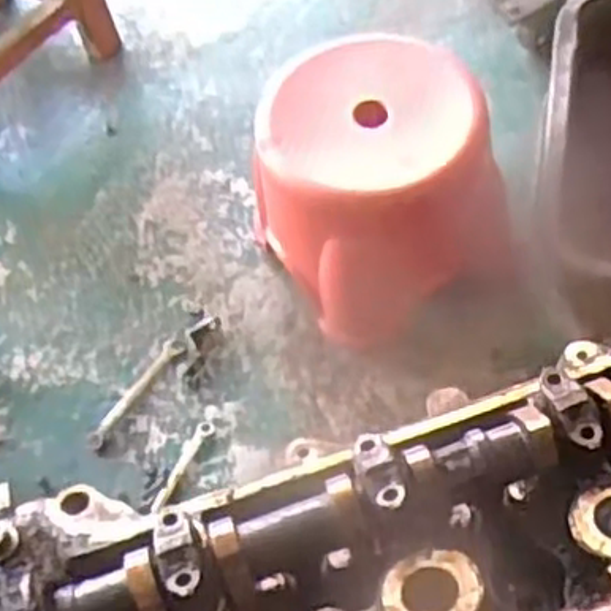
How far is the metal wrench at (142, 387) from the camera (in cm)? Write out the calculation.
Opposite edges: (180, 342), (90, 447)
True size across the line of sight ≈ 14.3 cm
Size in pixels = √((180 − 90)² + (447 − 342)²) = 138 px
Focal length ≈ 1010 px
Depth = focal length × true size / size in pixels = 1010 × 14.3 / 138 = 104.7 cm
